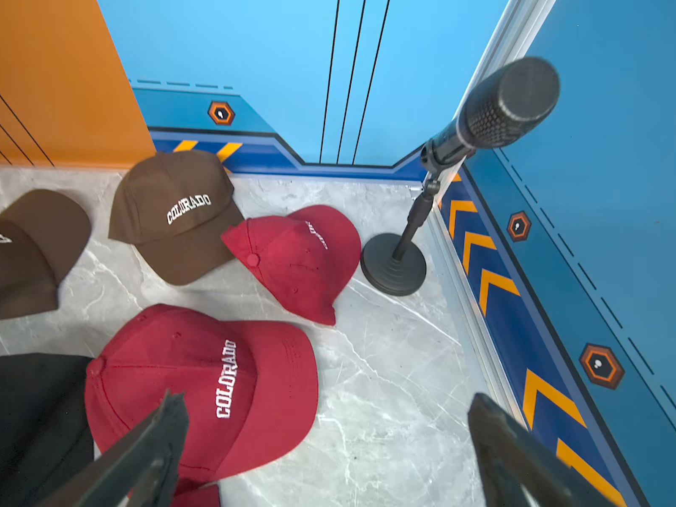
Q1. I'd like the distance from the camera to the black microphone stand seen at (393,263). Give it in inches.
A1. roughly 19.0 in

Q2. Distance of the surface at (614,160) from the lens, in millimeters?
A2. roughly 329 mm

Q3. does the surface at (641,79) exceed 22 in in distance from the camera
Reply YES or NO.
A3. NO

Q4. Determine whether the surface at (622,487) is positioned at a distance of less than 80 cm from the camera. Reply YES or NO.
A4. YES

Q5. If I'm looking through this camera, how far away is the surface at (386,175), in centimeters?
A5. roughly 65.3 cm

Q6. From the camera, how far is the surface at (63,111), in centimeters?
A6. roughly 45.7 cm

